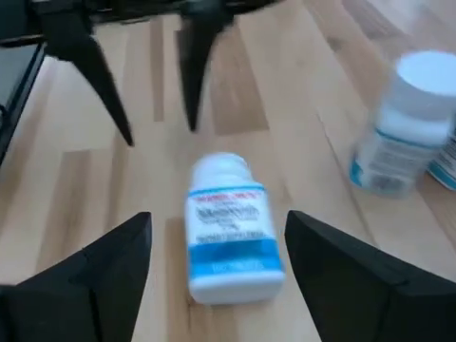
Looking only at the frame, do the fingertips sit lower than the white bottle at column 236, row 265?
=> No
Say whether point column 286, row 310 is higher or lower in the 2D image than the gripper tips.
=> Lower
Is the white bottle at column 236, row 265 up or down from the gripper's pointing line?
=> Down
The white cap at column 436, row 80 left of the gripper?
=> No
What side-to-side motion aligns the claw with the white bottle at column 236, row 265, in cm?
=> 1.1 centimeters right
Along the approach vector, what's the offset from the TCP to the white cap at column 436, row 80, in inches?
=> Roughly 2.9 inches
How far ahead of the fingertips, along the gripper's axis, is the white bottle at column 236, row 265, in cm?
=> Roughly 3.3 centimeters
